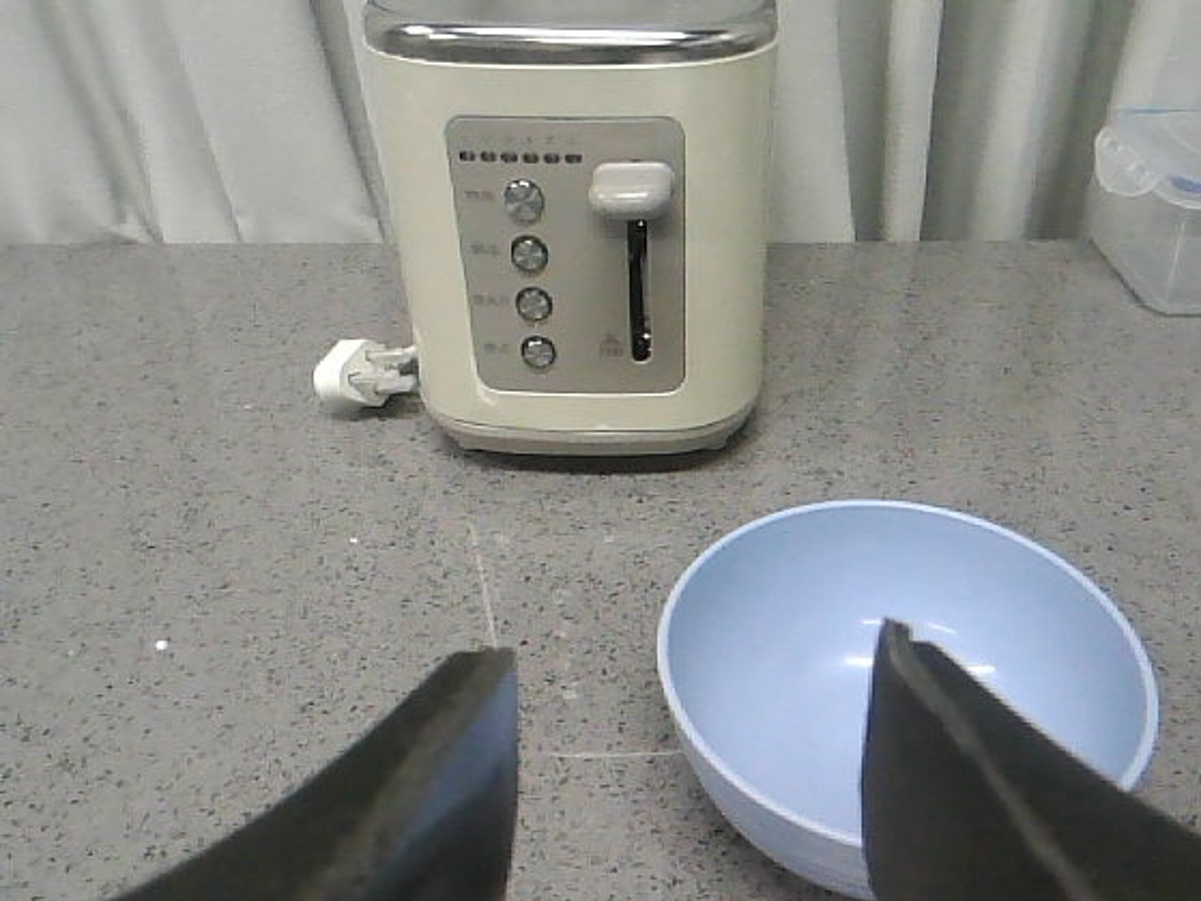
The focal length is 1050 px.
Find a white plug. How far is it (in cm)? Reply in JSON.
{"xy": [359, 375], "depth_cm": 48.1}
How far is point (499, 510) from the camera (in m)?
0.437
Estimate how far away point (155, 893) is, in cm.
7.0
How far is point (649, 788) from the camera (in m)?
0.324
